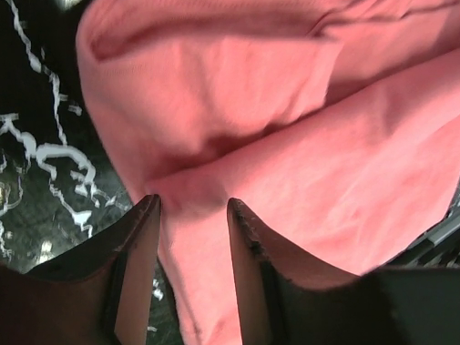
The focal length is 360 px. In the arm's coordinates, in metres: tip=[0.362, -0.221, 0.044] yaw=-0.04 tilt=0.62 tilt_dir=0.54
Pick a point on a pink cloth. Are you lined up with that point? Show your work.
Pink cloth: at (301, 79)
Where the gripper would land if lowered straight down: (186, 199)
Offset right in the image ≈ 0.052 m
Offset up in the image ≈ 0.047 m
Image right, in the arm's axes = (cos(yaw), sin(yaw)) = (cos(-0.04), sin(-0.04)) = (0.999, -0.040)
Image up, in the arm's axes = (-sin(yaw), cos(yaw)) = (0.040, 0.999)
Move = offset right · image right + offset up · image up = 0.052 · (0.999, -0.040) + 0.047 · (0.040, 0.999) = (0.054, 0.045) m
New position = tip + move = (0.362, -0.221) + (0.054, 0.045) = (0.416, -0.176) m
Length of the move = √(0.054² + 0.045²) = 0.070 m
Lined up (within 0.02 m)? 0.070 ≥ 0.02, so no
